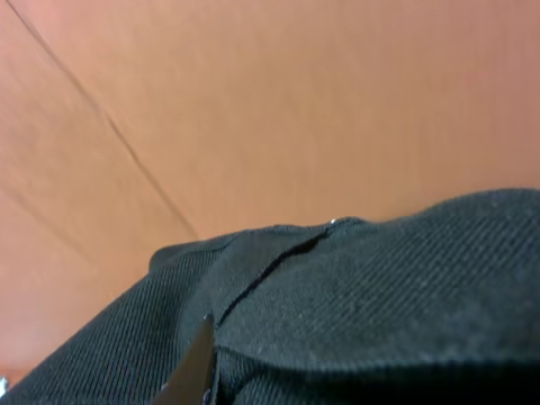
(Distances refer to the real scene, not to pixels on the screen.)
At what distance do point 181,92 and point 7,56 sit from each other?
13.6 cm

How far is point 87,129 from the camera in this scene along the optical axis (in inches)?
11.97

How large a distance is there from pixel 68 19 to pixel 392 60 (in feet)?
0.742

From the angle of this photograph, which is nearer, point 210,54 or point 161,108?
point 210,54

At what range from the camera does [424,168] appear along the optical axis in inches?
12.20

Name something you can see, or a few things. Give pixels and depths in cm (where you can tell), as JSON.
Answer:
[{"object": "smooth brown panel", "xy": [226, 113], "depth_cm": 28.8}, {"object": "black garment", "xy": [394, 304]}]

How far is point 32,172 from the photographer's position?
340 mm

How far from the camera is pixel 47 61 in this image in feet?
0.866

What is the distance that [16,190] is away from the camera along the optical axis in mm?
358

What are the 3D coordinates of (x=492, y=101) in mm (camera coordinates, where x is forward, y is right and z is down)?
(268, 157, -71)

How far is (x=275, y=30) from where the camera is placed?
24.5 cm

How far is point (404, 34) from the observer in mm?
241

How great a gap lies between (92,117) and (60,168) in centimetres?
7.5

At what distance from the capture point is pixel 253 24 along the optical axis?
0.796 ft

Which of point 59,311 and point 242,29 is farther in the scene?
point 59,311

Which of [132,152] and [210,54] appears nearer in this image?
[210,54]

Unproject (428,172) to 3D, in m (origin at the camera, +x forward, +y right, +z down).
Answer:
(0.313, 0.131, -0.025)

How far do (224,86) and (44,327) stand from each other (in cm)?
54.5
